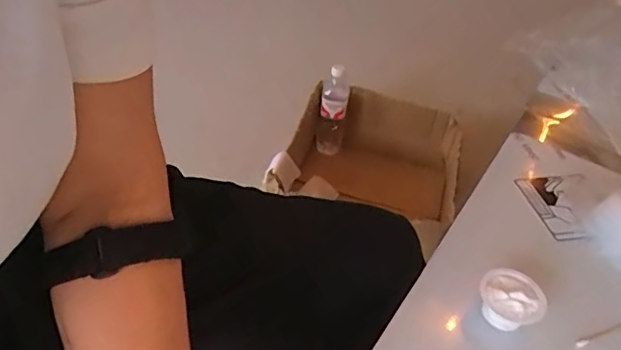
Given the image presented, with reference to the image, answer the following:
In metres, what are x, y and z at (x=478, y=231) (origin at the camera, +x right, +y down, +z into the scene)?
(0.204, 0.069, 0.646)

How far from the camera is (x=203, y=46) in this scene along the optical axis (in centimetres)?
165.2

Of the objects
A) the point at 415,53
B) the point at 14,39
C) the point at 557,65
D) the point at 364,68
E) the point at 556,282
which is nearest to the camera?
the point at 14,39

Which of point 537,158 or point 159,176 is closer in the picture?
point 159,176

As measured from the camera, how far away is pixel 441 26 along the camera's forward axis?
1.03 m

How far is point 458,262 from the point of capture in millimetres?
673

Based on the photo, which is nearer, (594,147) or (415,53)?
(594,147)

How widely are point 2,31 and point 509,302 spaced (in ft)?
1.33

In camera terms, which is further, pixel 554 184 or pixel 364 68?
pixel 364 68

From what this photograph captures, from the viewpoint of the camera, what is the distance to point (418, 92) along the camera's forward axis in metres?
1.13

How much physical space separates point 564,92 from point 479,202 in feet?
0.84

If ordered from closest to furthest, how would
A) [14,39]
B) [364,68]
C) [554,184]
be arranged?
1. [14,39]
2. [554,184]
3. [364,68]

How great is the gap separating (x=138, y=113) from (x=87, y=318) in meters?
0.12

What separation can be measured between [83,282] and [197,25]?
1480mm

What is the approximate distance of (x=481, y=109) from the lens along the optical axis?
0.96 m

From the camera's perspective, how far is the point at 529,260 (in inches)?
22.45

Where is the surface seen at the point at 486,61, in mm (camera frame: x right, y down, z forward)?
(297, -191, 901)

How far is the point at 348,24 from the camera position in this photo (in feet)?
4.13

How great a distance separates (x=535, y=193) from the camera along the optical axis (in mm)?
584

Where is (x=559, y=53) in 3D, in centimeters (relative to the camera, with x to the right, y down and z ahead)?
(38.0, -18.5, 81.5)

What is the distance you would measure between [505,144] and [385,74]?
55.7cm

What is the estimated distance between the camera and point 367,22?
1.21 meters

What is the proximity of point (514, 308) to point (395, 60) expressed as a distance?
0.80 m
